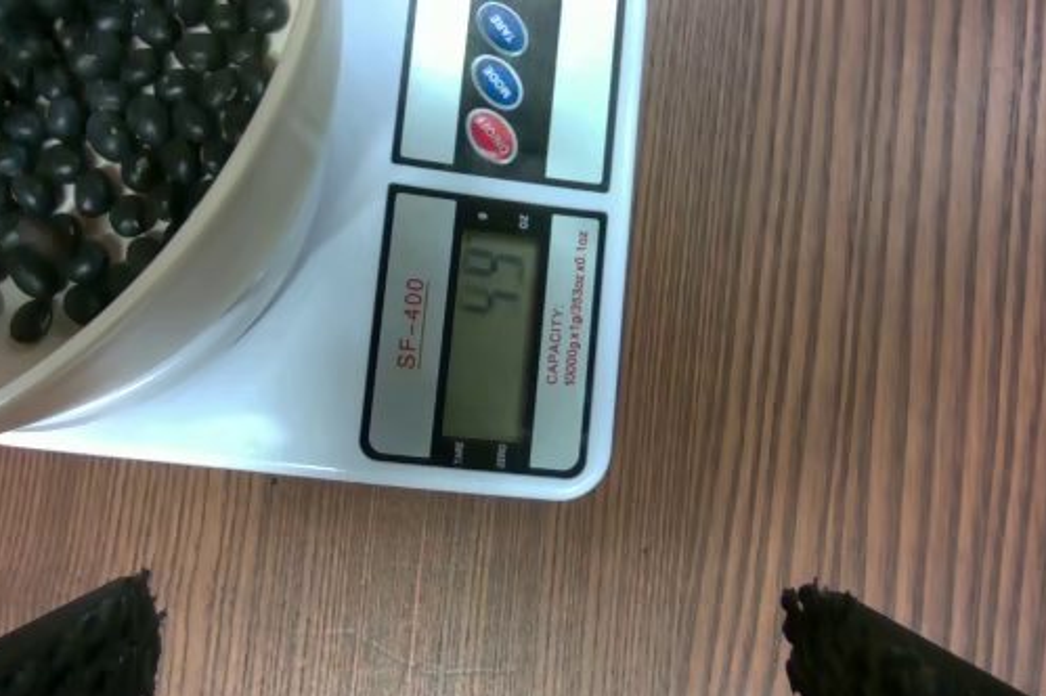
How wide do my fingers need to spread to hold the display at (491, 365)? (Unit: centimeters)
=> 2.0
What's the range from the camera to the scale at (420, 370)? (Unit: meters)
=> 0.165
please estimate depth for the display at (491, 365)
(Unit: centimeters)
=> 16.7
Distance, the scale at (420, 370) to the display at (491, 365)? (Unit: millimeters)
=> 17
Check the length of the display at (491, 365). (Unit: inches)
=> 2.0
